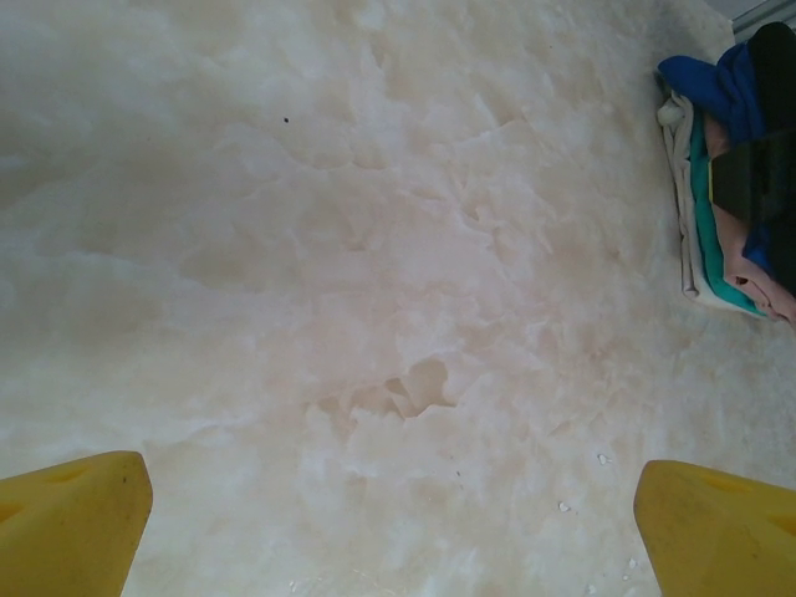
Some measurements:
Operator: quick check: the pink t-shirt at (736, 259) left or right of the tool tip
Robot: Right.
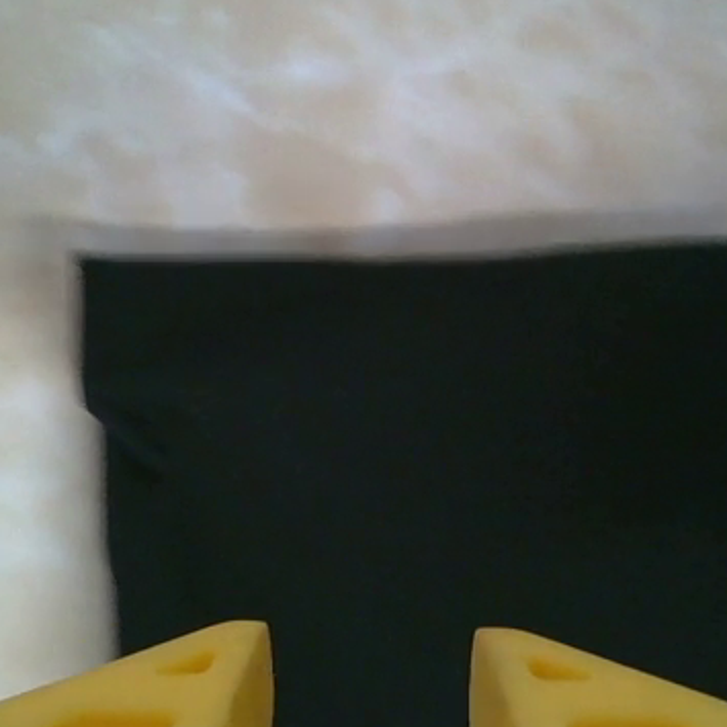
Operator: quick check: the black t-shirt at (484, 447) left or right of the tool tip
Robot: Right.
